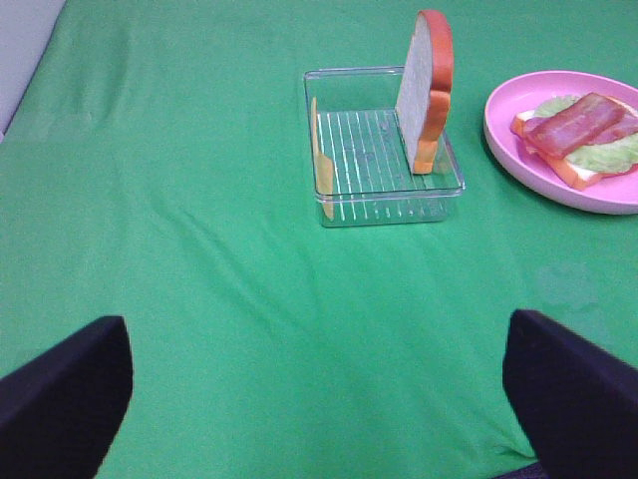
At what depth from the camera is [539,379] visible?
105 millimetres

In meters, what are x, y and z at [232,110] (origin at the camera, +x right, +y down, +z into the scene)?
(-0.098, -0.124, 0.570)

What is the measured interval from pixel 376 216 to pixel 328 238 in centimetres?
5.2

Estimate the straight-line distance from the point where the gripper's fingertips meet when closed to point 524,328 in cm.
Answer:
4.8

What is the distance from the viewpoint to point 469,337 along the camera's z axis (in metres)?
0.392

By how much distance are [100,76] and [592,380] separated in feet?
2.091

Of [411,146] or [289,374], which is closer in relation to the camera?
[289,374]

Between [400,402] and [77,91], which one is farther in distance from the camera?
[77,91]

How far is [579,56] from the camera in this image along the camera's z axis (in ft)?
2.138

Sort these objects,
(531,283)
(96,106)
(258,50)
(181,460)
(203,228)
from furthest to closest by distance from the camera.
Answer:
1. (258,50)
2. (96,106)
3. (203,228)
4. (531,283)
5. (181,460)

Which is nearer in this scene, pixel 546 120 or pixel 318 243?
pixel 318 243

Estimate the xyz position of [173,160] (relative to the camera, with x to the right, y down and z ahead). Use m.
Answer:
(-0.150, -0.060, 0.515)

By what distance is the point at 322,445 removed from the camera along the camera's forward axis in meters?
0.339

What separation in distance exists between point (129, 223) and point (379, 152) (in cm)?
26.2

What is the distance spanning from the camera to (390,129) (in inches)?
21.73

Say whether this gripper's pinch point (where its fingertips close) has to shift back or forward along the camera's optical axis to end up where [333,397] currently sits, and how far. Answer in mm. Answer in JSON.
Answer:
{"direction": "forward", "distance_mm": 239}

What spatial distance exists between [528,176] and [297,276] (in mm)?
242

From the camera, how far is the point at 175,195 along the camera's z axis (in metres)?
0.484

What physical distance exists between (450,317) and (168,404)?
0.226 meters

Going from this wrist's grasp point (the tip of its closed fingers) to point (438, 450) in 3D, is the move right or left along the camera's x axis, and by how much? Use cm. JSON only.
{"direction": "right", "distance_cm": 8.2}

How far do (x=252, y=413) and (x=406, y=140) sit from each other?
1.022 feet

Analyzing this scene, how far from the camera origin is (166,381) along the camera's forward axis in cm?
36.6

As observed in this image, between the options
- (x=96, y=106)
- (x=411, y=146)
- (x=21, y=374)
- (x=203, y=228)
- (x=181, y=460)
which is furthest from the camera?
(x=96, y=106)

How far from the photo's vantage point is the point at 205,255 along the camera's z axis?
1.438ft

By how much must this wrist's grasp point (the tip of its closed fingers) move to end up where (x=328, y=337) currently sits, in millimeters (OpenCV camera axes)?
(9, 63, 269)

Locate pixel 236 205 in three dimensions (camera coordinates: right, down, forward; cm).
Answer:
(-7.8, -1.2, 47.8)

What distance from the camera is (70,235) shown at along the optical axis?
0.450 metres
